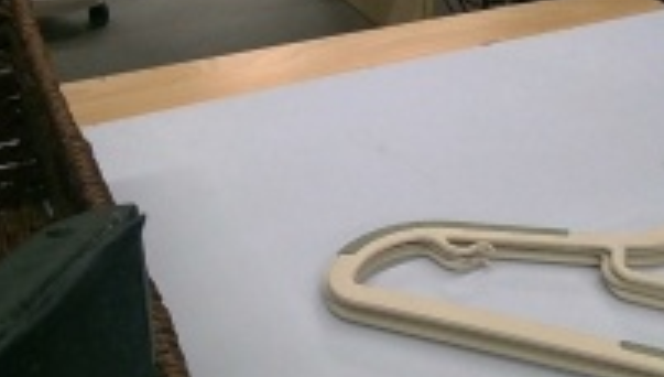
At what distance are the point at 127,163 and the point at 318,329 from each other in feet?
0.55

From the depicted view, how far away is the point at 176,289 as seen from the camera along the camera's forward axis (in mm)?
342

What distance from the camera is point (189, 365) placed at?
307mm

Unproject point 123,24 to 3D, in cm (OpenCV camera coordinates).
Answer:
(-53.8, -42.8, 191.9)

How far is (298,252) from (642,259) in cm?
18.2

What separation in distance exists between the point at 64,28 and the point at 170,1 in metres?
0.30

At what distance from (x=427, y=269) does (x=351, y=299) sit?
51mm

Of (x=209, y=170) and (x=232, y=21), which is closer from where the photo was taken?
(x=209, y=170)

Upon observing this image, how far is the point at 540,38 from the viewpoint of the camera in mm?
595

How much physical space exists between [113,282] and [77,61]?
179.1cm

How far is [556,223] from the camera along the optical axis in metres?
0.39

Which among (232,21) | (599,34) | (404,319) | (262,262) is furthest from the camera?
(232,21)

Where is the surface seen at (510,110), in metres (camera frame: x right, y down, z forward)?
(0.126, -0.055, 0.493)

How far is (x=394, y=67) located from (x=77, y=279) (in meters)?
0.47

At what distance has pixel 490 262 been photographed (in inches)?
14.46

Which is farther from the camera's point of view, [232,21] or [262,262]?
[232,21]

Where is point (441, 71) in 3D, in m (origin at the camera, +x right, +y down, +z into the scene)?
(0.083, -0.088, 0.532)

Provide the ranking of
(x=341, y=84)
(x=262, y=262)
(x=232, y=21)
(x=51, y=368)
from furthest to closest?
(x=232, y=21)
(x=341, y=84)
(x=262, y=262)
(x=51, y=368)

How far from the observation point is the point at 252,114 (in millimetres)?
471

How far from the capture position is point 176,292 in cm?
34.1

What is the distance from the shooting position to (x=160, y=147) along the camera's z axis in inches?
17.17

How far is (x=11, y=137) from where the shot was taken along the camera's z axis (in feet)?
1.20

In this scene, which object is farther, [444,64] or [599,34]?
[599,34]
